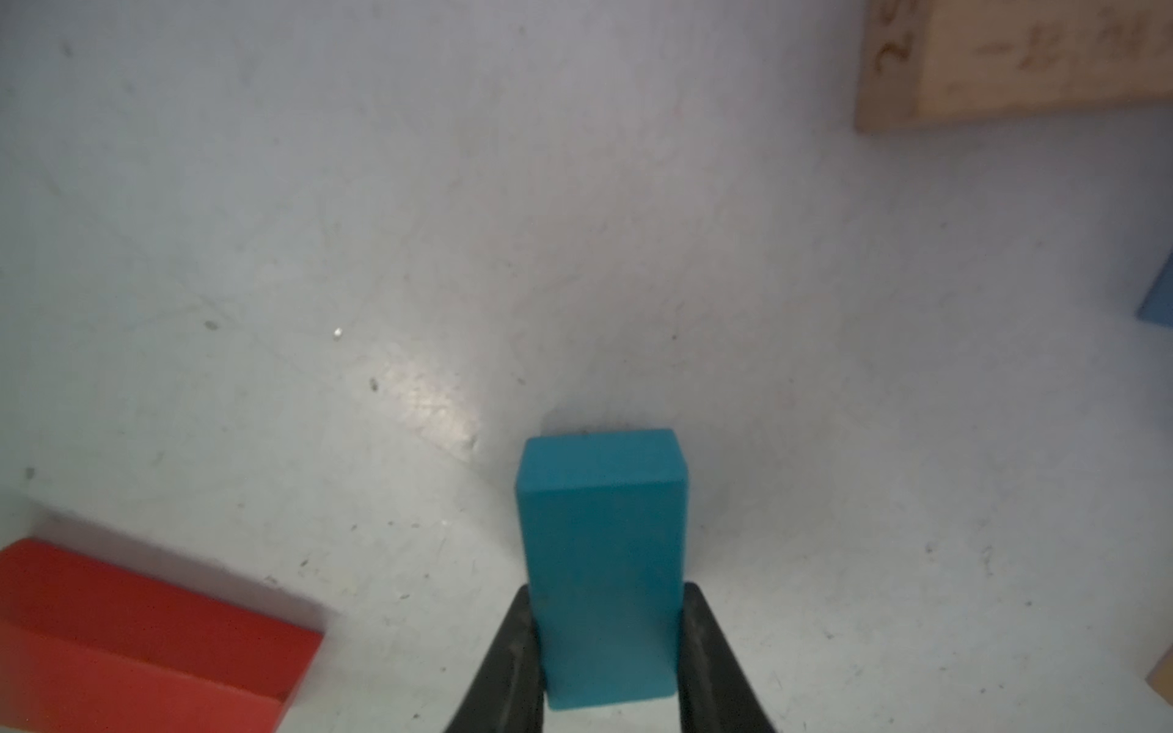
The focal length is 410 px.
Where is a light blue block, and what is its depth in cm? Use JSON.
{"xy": [605, 484], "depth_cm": 6.9}
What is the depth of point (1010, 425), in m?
0.09
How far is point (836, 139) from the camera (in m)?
0.07
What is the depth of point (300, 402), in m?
0.07
